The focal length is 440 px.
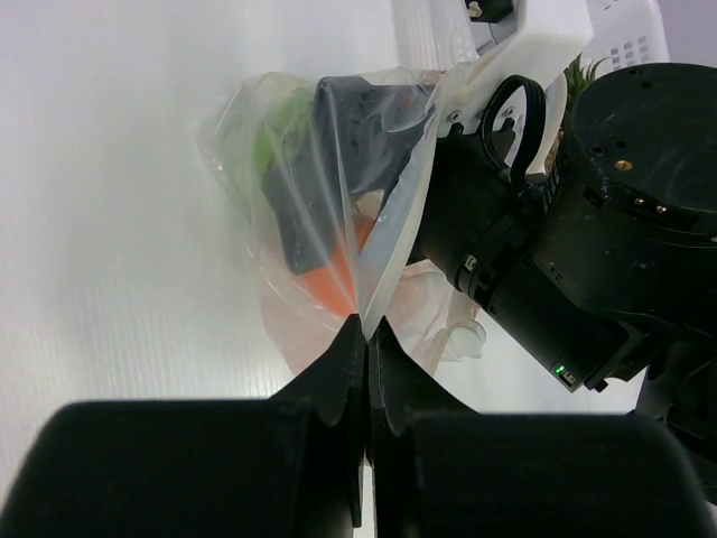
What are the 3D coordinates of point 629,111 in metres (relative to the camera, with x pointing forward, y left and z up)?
(0.111, -0.068, 0.041)

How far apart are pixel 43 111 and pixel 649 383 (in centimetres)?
33.7

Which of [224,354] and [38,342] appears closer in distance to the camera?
[38,342]

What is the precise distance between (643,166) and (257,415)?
107mm

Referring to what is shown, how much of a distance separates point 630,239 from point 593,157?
0.023 m

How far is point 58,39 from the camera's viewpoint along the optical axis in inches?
10.28

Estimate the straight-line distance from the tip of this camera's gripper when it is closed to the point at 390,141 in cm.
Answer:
7.6

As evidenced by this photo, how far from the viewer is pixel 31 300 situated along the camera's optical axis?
24.4 centimetres

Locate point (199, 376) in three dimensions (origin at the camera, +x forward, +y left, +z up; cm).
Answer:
(28.9, 10.9, -7.0)

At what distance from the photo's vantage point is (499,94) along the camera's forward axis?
17.9 centimetres

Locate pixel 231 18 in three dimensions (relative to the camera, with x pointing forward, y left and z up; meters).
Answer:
(0.320, 0.098, 0.186)

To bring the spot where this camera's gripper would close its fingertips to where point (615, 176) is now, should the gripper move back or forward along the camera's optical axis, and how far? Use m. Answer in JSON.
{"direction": "back", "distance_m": 0.047}

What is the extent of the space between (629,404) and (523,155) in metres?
0.487

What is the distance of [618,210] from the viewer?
0.346ft

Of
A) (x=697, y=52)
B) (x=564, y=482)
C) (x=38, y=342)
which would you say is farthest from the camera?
(x=697, y=52)

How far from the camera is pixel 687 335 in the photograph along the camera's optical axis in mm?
132

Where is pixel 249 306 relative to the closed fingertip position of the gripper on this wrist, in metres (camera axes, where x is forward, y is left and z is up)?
(0.161, 0.082, -0.007)

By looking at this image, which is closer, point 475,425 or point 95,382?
point 475,425

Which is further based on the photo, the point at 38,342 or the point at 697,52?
the point at 697,52

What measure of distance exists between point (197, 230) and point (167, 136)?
6.5 centimetres

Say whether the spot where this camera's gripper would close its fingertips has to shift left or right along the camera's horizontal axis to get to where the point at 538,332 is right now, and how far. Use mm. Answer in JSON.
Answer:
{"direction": "right", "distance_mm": 67}

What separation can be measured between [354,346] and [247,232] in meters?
0.223

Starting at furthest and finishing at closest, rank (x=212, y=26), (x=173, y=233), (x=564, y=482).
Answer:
(x=212, y=26)
(x=173, y=233)
(x=564, y=482)

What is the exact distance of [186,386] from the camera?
0.284 meters

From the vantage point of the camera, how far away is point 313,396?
81 mm

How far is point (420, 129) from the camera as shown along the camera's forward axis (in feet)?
0.567

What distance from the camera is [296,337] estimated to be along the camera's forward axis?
1.070ft
